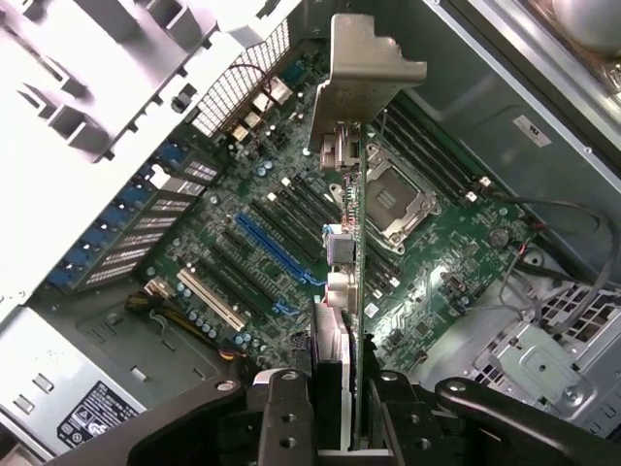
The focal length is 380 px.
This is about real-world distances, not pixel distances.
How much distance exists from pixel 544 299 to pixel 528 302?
1.7 cm

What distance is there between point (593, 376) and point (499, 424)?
0.323 metres

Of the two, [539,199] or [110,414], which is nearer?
[110,414]

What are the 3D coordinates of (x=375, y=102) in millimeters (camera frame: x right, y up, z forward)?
(19, 38, 108)

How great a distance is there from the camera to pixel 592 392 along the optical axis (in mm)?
329

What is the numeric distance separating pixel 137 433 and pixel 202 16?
42.9 centimetres

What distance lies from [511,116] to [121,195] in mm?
297

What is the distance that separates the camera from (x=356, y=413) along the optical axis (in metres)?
0.115

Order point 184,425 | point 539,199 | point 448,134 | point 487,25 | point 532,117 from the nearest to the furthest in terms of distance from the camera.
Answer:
1. point 184,425
2. point 487,25
3. point 532,117
4. point 539,199
5. point 448,134

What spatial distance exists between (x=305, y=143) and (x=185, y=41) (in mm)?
165

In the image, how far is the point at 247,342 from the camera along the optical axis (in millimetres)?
402

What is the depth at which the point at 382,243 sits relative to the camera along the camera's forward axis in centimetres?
39.7

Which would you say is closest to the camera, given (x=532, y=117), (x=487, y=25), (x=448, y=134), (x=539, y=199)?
(x=487, y=25)

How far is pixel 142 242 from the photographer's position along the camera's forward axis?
34.8 cm

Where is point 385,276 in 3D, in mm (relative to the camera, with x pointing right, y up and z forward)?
(79, -40, 396)

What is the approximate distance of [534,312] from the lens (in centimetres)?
40.8

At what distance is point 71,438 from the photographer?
260 mm

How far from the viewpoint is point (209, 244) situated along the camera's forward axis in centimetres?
39.8

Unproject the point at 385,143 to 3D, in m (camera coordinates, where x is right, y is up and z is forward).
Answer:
(0.078, 0.097, 0.392)

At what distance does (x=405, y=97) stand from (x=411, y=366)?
28.0 cm

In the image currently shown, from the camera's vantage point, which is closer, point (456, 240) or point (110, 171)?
point (110, 171)

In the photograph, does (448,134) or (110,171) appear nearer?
(110,171)

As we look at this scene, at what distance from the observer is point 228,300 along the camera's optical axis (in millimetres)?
400
